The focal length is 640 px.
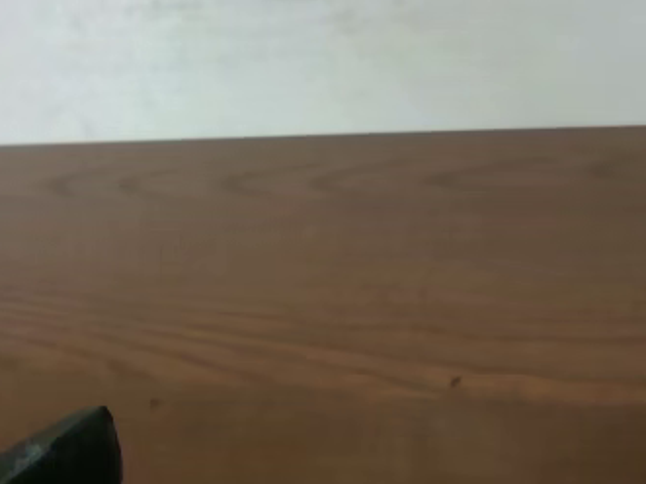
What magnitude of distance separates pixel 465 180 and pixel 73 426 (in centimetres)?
45.8

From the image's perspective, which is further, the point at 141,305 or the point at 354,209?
the point at 354,209

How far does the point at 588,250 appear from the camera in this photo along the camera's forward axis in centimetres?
40.3

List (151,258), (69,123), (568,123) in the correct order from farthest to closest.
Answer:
1. (69,123)
2. (568,123)
3. (151,258)

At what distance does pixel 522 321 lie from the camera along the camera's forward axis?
14.15 inches

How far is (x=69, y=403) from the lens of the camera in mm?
386

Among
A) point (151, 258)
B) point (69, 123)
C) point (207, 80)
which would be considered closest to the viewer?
point (151, 258)

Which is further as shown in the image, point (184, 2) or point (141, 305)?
point (184, 2)

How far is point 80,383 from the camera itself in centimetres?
40.0

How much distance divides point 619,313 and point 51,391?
13.11 inches

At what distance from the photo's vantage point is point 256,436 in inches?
13.02

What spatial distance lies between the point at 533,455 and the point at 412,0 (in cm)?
41.4

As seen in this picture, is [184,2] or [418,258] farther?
[184,2]

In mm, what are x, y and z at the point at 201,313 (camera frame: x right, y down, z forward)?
(-77, 46, 434)

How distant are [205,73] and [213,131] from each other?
0.064 metres

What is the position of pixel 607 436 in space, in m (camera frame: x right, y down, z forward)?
(0.132, 0.091, 0.279)

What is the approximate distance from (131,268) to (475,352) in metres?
0.278

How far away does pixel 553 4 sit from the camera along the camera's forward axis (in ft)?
1.681

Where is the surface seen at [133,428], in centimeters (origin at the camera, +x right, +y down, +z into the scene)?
(-9.8, 9.8, 35.7)

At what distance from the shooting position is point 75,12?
2.219ft

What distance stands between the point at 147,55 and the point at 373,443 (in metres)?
0.507

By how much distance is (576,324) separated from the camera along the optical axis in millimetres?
346

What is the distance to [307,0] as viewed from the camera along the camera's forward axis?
0.586m
